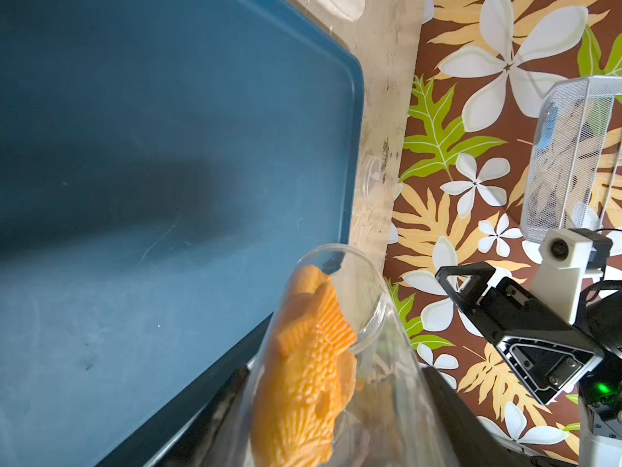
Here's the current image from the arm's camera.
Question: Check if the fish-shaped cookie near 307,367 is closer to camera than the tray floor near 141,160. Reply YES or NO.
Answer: YES

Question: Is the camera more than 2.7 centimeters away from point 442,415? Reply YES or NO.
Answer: YES

